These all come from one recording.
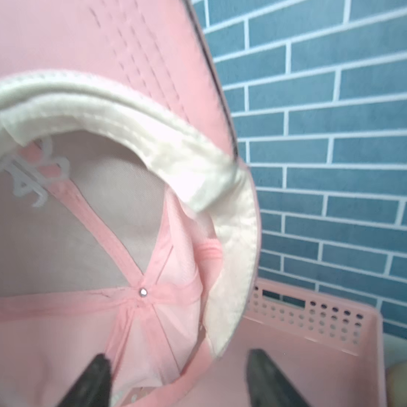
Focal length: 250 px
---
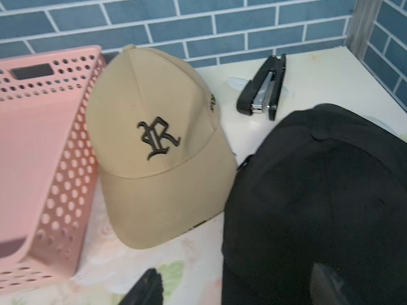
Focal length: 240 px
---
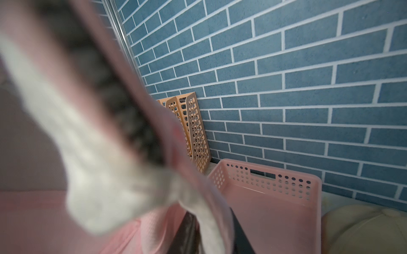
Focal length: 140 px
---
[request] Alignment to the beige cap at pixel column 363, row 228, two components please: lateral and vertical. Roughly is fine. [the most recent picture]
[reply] 231 mm to the right and 124 mm down
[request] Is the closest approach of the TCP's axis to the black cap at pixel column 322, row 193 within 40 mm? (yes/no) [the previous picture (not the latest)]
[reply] No
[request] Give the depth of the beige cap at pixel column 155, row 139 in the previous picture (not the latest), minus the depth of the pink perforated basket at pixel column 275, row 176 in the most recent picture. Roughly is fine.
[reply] -101 mm
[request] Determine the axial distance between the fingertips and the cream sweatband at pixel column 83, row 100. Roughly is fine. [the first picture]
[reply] 39 mm
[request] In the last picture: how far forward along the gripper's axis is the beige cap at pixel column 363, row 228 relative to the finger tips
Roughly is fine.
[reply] 67 mm
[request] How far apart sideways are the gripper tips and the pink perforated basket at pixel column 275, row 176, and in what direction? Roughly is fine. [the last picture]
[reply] 186 mm to the right
